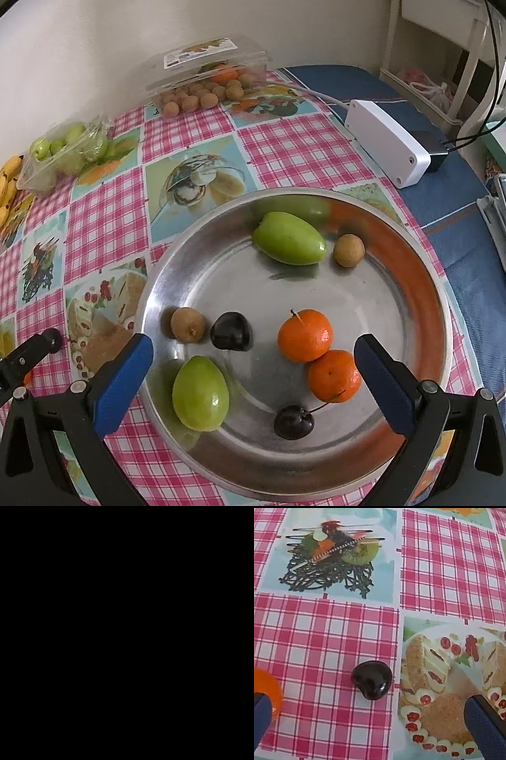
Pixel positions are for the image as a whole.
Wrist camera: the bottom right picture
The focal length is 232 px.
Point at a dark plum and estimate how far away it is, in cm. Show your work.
Pixel: (372, 680)
Endpoints: (360, 663), (386, 693)
Size in the image = sqrt((386 - 360)^2 + (693 - 663)^2) = 40 px
True size: about 2.7 cm
Depth = focal length * true size / size in the image = 232 * 2.7 / 40 = 15.7 cm
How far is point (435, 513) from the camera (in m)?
0.23
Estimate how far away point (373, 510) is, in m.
0.22
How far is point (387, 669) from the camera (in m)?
0.15
